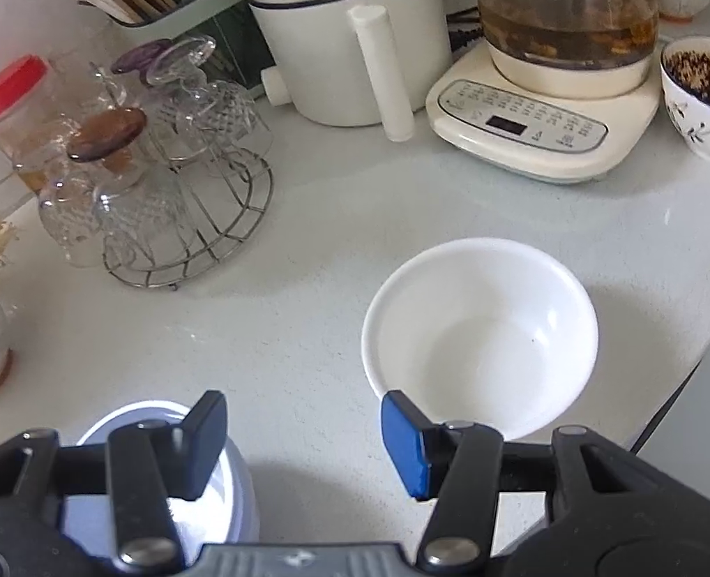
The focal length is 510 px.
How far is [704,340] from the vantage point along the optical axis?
0.26m

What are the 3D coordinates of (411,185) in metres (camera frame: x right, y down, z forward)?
(0.045, -0.081, 0.400)

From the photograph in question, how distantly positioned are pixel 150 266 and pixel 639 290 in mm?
369

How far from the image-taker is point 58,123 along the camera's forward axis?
0.34 m

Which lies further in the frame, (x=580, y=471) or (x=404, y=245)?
(x=404, y=245)

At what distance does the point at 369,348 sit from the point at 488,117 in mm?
218

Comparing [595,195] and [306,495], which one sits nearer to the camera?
[306,495]

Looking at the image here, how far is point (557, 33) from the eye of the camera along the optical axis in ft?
1.08

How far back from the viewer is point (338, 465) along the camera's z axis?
277mm

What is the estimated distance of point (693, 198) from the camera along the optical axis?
1.066 feet

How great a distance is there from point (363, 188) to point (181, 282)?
0.16 metres

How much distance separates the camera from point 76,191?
0.34 meters

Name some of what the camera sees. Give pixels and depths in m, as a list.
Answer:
- white ceramic bowl [479, 335]: 0.306 m

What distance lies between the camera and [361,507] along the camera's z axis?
259mm

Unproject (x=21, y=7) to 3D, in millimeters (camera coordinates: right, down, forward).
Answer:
(-359, -311, 417)

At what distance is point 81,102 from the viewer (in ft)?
1.21

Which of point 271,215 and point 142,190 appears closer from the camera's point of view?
point 142,190

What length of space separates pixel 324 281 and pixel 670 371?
23.8 centimetres
